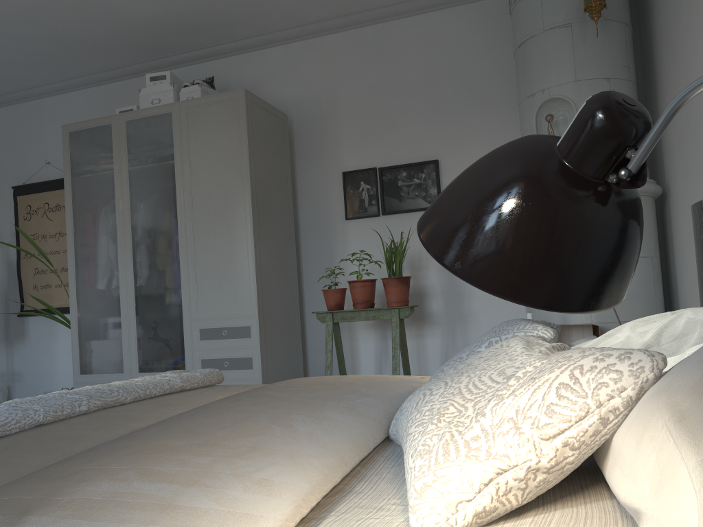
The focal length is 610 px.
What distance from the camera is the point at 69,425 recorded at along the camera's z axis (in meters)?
1.50

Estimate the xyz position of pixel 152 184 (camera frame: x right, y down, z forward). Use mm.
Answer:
(-2250, -1016, 6891)

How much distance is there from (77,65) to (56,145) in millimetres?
765

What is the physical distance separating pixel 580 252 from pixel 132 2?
4200 mm

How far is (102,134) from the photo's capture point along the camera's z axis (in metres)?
7.07

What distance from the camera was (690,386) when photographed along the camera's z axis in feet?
2.09

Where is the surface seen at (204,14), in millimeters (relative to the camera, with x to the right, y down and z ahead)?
(-990, -1753, 4094)

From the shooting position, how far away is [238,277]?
3.74 m

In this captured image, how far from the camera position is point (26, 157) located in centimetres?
528

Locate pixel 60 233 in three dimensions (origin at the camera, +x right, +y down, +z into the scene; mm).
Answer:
(-2435, -344, 5098)

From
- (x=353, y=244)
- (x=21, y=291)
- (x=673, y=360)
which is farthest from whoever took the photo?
(x=21, y=291)

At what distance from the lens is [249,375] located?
369cm

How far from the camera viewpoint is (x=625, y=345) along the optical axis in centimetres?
110

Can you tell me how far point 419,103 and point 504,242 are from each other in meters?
3.95

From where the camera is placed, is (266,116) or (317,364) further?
(317,364)

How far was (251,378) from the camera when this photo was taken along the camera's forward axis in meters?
3.68

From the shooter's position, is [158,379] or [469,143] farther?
[469,143]

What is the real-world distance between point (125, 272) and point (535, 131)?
8.84 feet

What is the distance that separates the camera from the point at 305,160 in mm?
4414

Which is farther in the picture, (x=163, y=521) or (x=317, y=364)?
(x=317, y=364)

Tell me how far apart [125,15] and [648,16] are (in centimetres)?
323

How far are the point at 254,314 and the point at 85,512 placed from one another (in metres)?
2.88

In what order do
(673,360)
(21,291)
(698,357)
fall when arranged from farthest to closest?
(21,291) → (673,360) → (698,357)
